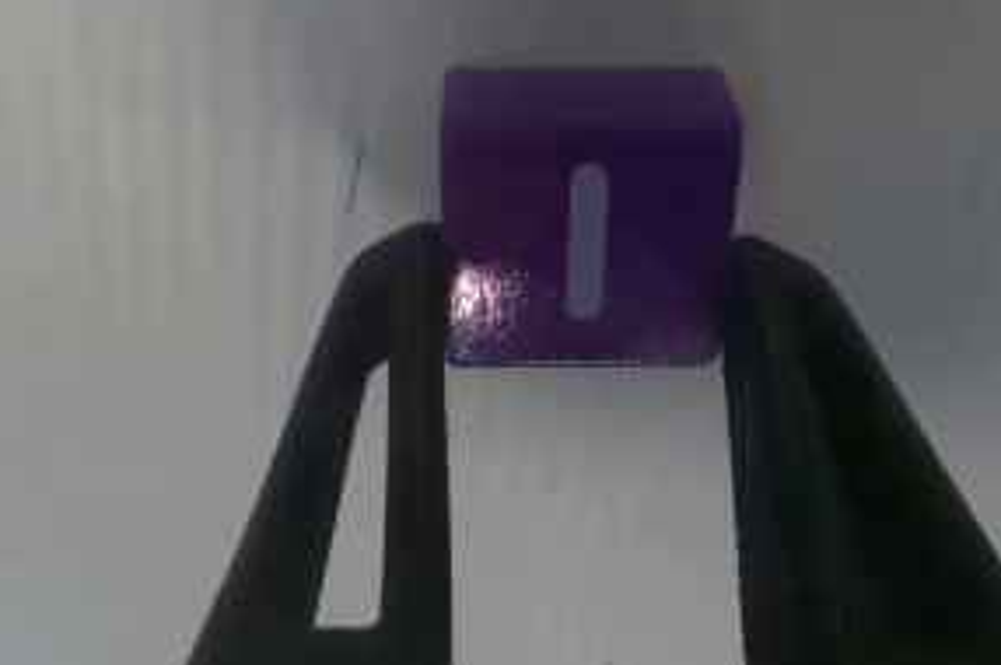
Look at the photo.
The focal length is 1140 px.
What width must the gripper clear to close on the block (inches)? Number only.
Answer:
1.1
